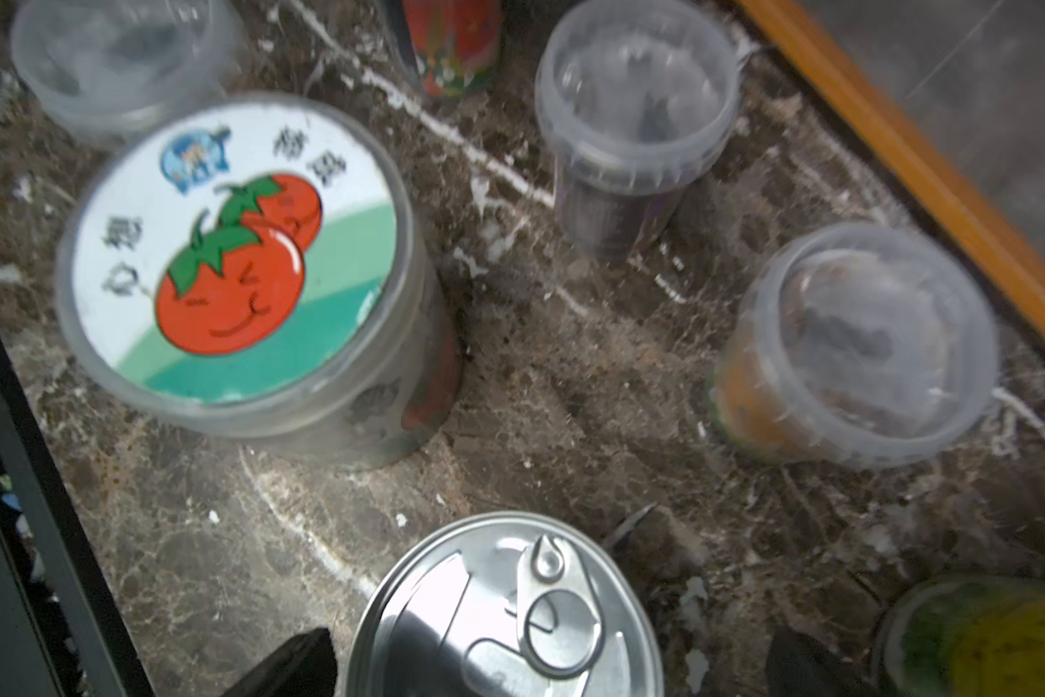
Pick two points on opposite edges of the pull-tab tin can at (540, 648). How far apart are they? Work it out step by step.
Actual span ≈ 7.3 cm
Edges: (352, 648), (656, 648)
Span in pixels = 656 - 352 = 304 px
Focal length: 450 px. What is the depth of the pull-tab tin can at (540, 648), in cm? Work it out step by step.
Depth = focal length · actual span / span in pixels = 450 · 7.3 / 304 = 10.8 cm
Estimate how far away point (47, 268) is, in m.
0.200
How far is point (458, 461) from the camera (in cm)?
18.2
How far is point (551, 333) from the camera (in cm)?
19.7
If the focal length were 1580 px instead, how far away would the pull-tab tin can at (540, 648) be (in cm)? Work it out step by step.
Depth = focal length · actual span / span in pixels = 1580 · 7.3 / 304 = 37.9 cm
